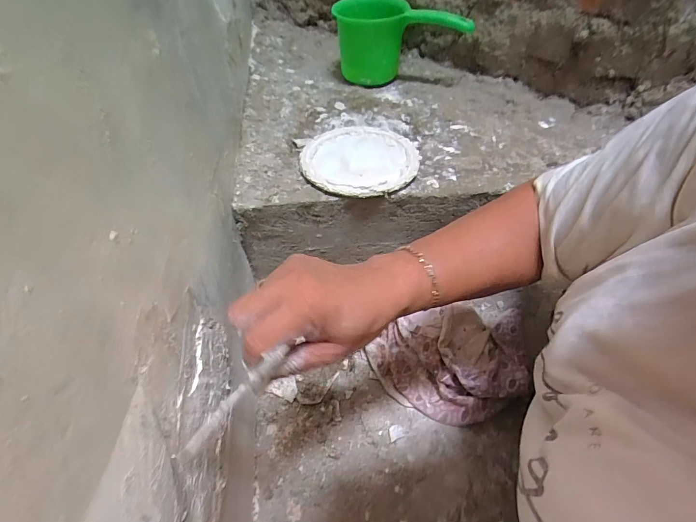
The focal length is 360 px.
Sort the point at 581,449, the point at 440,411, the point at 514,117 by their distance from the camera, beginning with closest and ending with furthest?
1. the point at 581,449
2. the point at 440,411
3. the point at 514,117

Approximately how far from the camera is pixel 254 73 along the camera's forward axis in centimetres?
73.6

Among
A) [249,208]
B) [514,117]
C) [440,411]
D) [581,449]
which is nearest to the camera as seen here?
[581,449]

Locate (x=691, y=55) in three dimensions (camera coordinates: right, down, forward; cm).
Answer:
(47.0, -28.2, 49.3)

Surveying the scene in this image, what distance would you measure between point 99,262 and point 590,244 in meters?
0.34

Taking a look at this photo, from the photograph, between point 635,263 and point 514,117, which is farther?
point 514,117

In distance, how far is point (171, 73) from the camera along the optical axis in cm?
31.3

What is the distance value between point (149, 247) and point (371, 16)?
0.67 metres

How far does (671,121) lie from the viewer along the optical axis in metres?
0.23

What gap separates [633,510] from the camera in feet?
0.53

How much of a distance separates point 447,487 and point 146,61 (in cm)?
58.7

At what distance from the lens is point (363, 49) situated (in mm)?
705

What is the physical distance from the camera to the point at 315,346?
0.26 meters

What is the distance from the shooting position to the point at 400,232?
1.862 ft

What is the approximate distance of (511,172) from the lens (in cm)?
53.1

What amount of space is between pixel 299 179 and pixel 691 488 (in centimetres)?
48.9

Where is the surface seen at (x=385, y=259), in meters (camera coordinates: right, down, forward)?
(0.031, -0.001, 0.295)

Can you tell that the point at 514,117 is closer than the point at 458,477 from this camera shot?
No

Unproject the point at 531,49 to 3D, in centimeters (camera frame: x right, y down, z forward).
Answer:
(30.7, -35.4, 60.3)

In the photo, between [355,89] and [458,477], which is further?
[355,89]

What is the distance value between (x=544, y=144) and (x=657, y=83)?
0.555ft

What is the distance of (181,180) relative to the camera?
0.32 m

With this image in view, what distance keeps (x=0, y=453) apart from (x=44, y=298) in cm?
6.1
